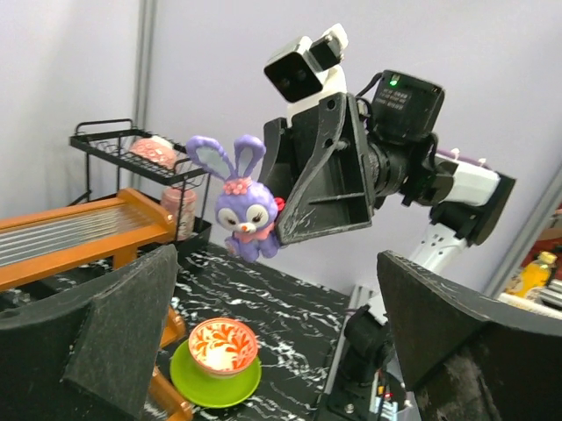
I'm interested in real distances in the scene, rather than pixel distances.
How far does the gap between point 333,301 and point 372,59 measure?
0.568 metres

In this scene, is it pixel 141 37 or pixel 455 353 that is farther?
pixel 141 37

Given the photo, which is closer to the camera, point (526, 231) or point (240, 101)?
point (526, 231)

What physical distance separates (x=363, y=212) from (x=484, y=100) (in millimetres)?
621

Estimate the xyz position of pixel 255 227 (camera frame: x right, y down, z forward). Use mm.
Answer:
(-15, 8, 196)

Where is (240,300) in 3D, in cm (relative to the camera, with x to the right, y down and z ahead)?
(-9.4, 19.4, 76.6)

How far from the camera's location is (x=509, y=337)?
0.214 feet

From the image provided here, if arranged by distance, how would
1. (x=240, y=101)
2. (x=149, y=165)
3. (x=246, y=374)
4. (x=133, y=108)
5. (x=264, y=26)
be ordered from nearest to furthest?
(x=246, y=374), (x=149, y=165), (x=264, y=26), (x=240, y=101), (x=133, y=108)

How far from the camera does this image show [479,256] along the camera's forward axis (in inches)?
31.34

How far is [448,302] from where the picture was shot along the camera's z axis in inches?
3.51

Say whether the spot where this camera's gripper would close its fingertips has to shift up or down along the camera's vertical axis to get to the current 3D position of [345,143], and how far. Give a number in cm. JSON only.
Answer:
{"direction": "up", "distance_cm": 7.0}

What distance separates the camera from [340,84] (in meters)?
0.280

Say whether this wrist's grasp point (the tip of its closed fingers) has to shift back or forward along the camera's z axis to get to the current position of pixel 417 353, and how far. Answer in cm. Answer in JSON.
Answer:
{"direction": "back", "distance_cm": 4.2}

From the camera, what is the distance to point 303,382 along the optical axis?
610 millimetres

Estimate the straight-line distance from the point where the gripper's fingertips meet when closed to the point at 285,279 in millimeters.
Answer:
749

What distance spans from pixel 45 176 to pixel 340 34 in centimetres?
76.7

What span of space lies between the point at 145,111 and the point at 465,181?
851mm

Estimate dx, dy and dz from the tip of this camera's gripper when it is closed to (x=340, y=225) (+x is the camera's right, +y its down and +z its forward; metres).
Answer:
(0.043, -0.011, 0.096)

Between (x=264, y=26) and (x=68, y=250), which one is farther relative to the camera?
(x=264, y=26)

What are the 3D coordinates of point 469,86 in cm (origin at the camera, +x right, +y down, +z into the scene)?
(38.6, -26.3, 69.9)

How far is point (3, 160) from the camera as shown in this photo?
2.200 feet

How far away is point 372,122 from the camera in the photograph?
31.7 centimetres

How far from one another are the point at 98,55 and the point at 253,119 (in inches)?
15.11

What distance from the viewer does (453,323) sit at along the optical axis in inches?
3.37

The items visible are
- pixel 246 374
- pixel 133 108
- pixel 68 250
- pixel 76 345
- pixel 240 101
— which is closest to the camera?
pixel 76 345

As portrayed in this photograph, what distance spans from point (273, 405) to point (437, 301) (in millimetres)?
548

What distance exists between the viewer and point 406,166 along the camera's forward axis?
1.126 feet
